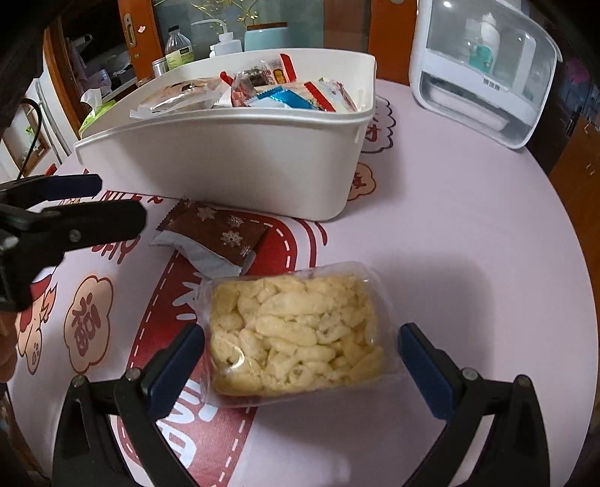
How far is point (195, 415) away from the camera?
100mm

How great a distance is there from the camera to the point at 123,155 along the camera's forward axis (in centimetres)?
13.7

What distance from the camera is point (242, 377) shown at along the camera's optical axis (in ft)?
0.303

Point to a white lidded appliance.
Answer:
(484, 64)

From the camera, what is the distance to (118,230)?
0.075 m

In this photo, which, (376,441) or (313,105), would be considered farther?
(313,105)

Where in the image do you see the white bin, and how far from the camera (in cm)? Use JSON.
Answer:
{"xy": [233, 161], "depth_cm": 12.6}

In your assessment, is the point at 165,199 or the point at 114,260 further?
the point at 165,199

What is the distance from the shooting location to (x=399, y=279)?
0.141 meters

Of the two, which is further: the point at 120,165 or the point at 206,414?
the point at 120,165

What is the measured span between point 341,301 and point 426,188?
15.5cm

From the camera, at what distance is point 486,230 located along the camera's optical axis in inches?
6.34

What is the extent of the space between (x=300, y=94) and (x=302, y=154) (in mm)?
134

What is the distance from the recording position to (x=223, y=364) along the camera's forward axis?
0.095 meters

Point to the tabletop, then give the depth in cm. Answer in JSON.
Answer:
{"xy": [469, 244], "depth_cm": 15.4}

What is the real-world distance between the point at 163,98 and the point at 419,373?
0.304 metres

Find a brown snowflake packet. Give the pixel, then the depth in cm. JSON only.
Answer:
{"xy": [221, 232], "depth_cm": 15.4}

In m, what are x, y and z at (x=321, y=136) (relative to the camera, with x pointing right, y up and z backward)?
(0.010, 0.056, -0.095)

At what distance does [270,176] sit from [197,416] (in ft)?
0.493

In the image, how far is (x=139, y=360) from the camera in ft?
0.377

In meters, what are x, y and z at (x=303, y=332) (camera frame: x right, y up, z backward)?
(0.001, -0.033, -0.098)
